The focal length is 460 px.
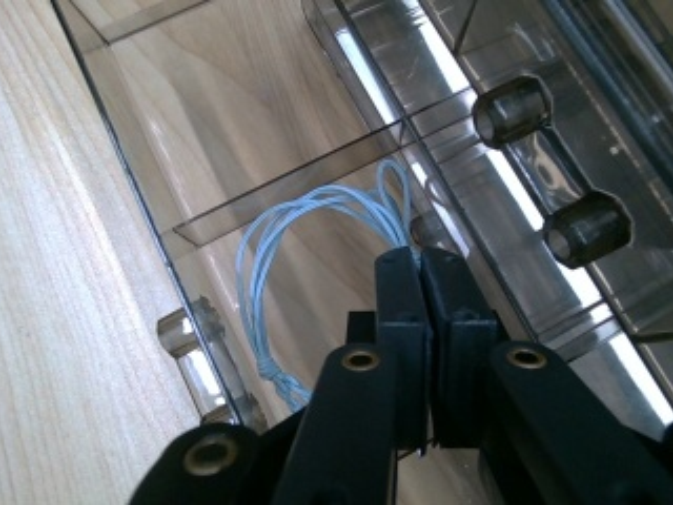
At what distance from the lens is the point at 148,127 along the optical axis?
0.575 feet

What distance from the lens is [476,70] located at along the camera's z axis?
9.4cm

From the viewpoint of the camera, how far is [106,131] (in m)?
0.175

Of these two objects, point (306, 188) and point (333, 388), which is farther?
point (306, 188)

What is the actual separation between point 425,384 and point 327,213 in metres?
0.098

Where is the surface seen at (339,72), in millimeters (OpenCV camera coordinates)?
(2, -70, 177)

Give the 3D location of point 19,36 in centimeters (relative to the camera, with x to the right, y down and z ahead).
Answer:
(-12.0, -8.2, 18.5)

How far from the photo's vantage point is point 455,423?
7.7 cm

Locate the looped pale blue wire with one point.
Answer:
(295, 226)

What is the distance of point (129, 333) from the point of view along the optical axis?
157 mm

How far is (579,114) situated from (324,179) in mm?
107

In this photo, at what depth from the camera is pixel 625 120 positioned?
64 millimetres

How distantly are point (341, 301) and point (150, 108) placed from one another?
0.102m

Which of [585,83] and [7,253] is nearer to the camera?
[585,83]

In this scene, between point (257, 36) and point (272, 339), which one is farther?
point (257, 36)

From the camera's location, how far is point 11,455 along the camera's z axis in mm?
148

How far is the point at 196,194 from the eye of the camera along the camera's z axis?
169mm

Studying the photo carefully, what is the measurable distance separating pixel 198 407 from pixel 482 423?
10.5 cm
